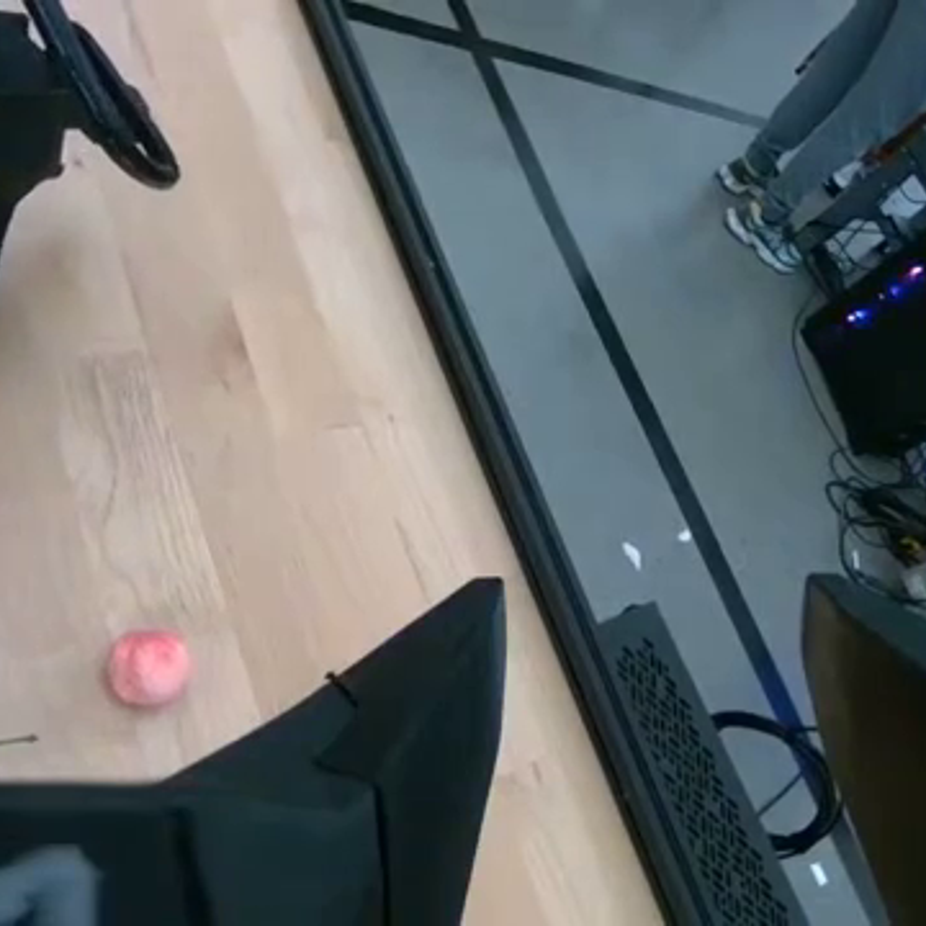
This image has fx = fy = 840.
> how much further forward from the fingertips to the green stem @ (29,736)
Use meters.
Around 0.151 m.
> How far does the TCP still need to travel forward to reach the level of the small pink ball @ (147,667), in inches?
Around 6.8 in.
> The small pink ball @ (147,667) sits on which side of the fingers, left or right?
Left.
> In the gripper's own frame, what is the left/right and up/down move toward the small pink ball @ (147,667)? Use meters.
Left 0.170 m / down 0.126 m.
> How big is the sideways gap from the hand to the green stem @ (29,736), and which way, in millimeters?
Left 208 mm.
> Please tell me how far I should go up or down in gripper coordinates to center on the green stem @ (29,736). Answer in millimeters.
Down 142 mm.
